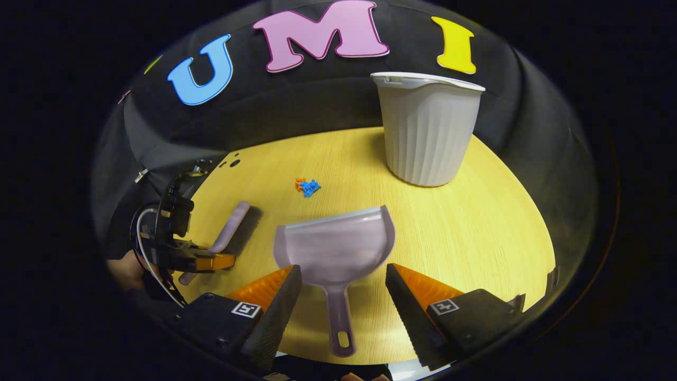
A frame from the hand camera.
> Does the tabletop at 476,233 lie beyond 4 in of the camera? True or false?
true
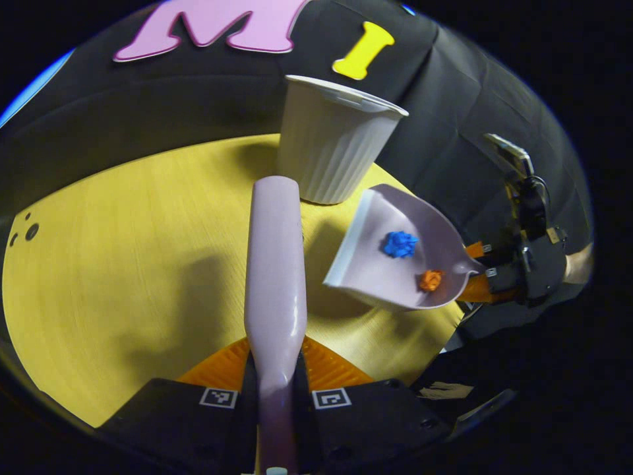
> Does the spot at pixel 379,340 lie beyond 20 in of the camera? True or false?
false
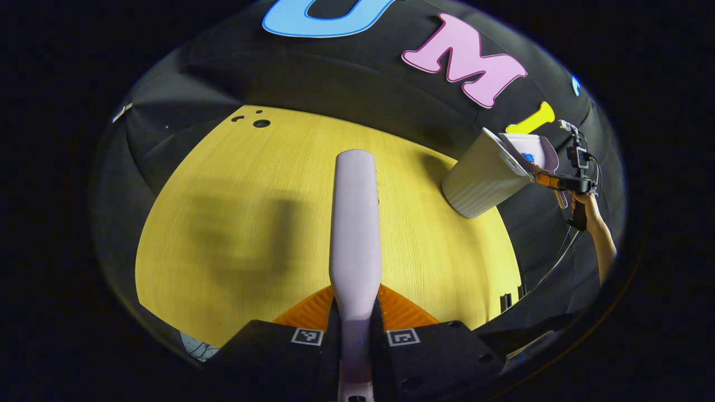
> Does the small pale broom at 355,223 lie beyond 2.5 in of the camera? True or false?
true
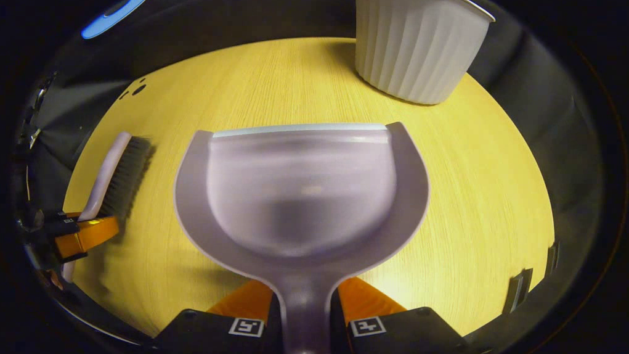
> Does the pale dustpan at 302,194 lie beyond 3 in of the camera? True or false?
true
